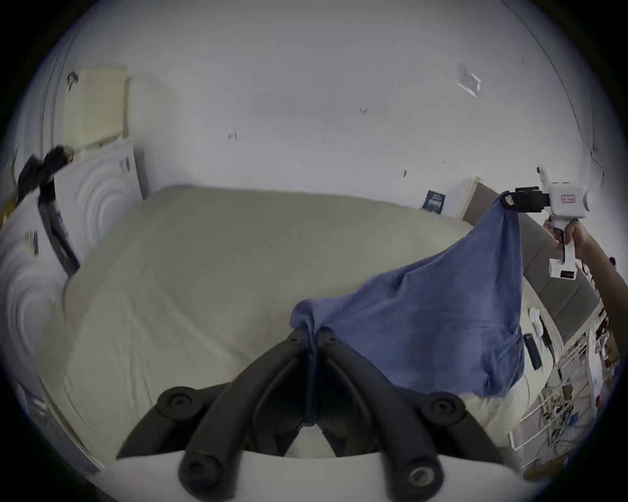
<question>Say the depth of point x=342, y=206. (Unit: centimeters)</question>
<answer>around 84.1 cm</answer>
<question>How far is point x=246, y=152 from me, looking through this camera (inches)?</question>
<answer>around 32.7 in</answer>
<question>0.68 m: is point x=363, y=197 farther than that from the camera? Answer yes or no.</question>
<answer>yes</answer>
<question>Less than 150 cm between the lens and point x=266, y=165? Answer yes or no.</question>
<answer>yes</answer>
